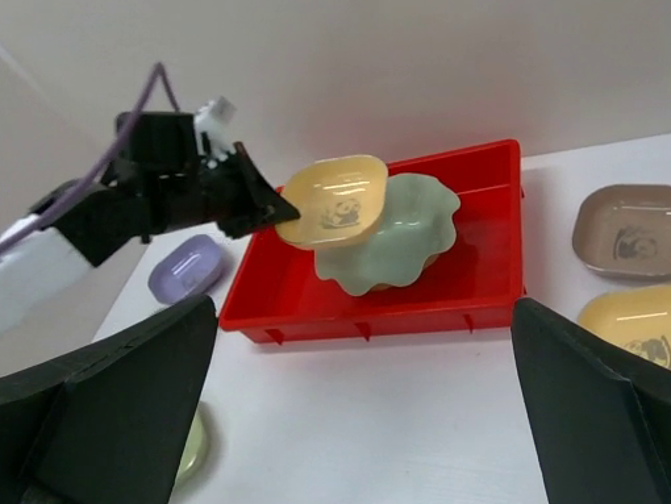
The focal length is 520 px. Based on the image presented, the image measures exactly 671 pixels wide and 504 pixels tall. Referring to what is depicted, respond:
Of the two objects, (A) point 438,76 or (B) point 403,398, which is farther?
(A) point 438,76

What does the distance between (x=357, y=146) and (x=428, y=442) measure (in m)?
0.50

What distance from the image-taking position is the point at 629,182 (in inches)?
26.82

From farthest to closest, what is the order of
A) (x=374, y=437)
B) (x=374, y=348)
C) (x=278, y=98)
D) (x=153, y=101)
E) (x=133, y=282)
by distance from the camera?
(x=133, y=282) → (x=153, y=101) → (x=278, y=98) → (x=374, y=348) → (x=374, y=437)

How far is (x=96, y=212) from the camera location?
0.47 metres

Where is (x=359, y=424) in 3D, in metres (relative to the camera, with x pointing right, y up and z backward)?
(0.031, -0.213, -0.641)

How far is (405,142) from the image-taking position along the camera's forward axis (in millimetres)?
847

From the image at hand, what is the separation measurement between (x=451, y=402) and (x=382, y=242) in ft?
0.77

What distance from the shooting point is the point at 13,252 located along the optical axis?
445 mm

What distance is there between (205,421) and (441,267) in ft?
1.31

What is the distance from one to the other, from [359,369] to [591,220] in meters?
0.37

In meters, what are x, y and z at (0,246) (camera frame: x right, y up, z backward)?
(-0.276, 0.005, -0.450)

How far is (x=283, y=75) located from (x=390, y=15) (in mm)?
201

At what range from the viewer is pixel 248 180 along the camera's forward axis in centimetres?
59.2

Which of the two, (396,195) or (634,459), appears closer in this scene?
(634,459)

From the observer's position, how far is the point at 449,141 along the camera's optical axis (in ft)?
2.69

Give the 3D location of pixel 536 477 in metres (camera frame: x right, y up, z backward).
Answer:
(0.204, -0.229, -0.510)

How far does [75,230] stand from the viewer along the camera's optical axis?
1.513 ft

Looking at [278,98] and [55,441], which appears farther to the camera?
[278,98]

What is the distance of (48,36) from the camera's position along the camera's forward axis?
2.832 ft

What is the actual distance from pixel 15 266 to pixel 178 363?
38.9 cm

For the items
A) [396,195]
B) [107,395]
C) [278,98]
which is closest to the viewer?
[107,395]

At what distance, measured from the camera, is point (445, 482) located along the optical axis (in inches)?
21.62
